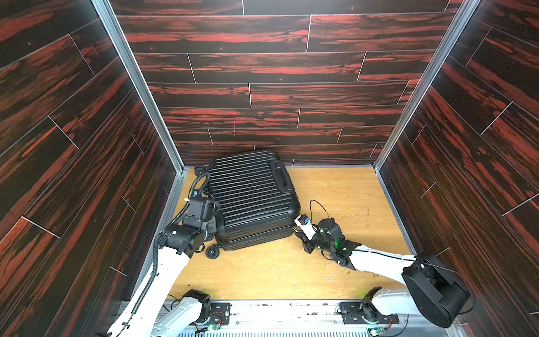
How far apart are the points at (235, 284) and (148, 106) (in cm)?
86.6
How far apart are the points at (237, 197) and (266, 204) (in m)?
0.119
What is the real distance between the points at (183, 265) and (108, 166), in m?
0.503
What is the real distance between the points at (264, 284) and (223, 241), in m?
0.234
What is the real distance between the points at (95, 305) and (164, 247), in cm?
43.6
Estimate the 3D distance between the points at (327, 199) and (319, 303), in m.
0.493
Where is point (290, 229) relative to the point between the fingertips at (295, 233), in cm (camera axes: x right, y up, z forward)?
-2.4, 2.0, -1.4
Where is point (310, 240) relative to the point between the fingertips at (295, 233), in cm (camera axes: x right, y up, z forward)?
4.4, -0.4, -10.0
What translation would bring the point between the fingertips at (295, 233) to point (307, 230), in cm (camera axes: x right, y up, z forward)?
3.2, 3.3, -10.8
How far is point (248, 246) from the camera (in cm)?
89.1
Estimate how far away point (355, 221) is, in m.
0.996
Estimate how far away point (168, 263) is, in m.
0.449
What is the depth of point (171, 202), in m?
1.118
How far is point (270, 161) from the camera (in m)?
0.957
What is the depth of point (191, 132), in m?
1.064
